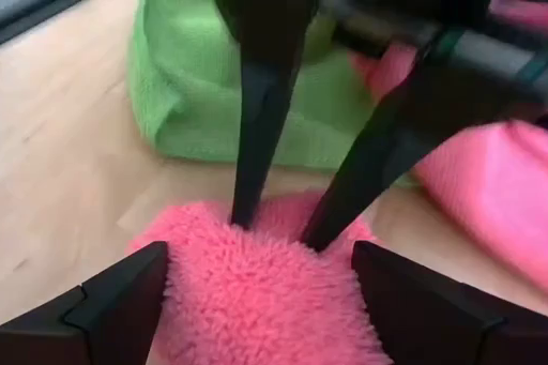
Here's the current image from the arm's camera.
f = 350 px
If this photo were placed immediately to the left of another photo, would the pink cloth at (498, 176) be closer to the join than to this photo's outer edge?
yes
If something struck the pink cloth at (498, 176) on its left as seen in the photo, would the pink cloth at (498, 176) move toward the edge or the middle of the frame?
the edge
